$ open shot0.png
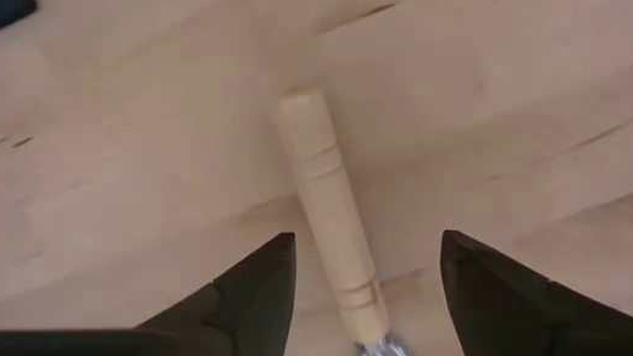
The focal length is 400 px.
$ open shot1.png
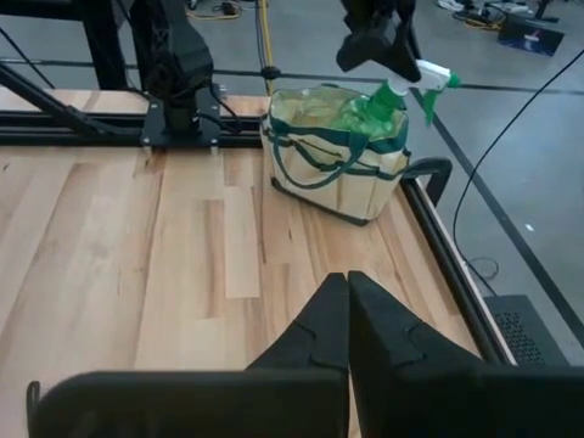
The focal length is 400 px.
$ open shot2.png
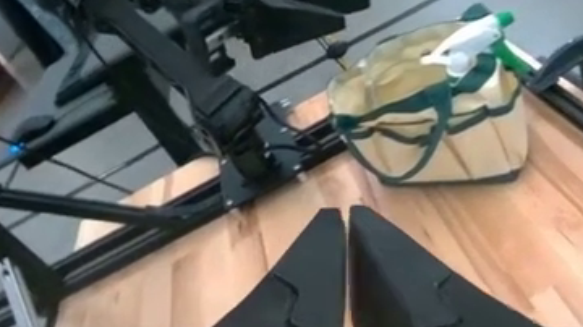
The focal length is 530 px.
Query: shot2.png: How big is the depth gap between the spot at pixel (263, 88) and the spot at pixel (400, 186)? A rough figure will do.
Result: Around 91 in deeper.
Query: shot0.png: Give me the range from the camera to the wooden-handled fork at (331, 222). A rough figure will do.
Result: 5 in or so.
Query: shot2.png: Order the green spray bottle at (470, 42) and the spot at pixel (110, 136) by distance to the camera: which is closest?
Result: Closer: the green spray bottle at (470, 42)
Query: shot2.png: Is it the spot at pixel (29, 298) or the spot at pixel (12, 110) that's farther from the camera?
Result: My answer is the spot at pixel (12, 110).
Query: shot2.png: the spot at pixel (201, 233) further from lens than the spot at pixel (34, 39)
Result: No
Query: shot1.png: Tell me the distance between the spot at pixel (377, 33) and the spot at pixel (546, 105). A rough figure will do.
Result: Estimated: 128 in.
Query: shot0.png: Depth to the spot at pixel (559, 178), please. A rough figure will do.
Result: Close to 6 in.
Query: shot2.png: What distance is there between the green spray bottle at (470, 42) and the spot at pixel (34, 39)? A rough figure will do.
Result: I get 210 in.
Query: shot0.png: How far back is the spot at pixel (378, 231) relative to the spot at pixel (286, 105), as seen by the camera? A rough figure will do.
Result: I'd say 1 in.
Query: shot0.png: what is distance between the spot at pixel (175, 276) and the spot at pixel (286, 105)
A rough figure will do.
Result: ~3 in
